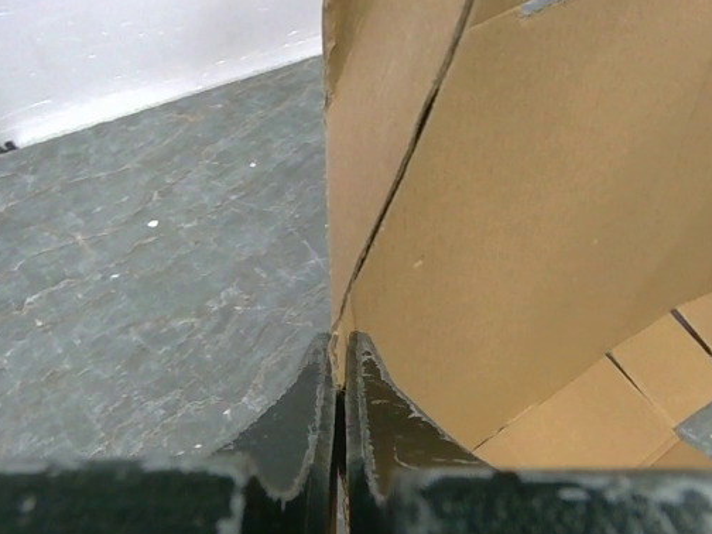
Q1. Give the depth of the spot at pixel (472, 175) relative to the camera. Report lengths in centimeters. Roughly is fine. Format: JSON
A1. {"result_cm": 18}

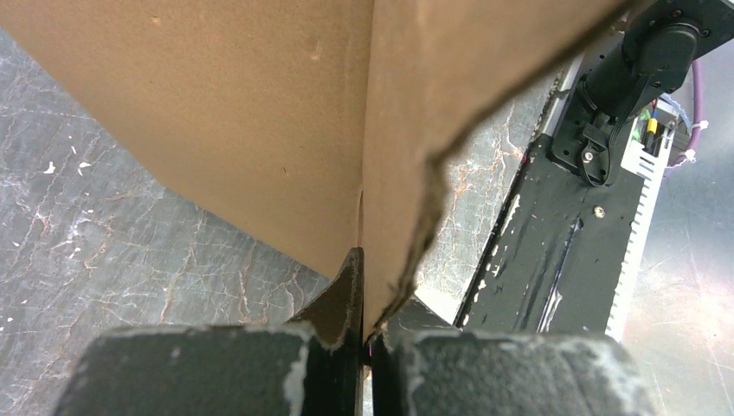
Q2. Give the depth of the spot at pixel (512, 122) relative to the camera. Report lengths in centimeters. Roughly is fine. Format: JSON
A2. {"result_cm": 38}

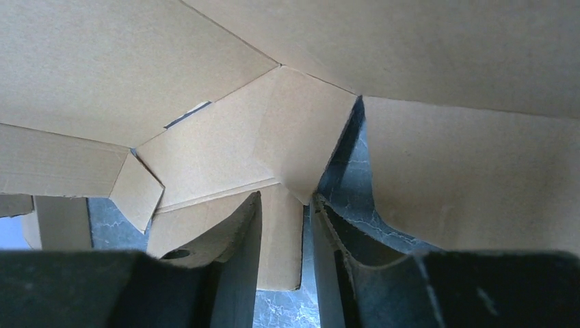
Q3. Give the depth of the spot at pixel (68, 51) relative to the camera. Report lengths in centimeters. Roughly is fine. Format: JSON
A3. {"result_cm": 14}

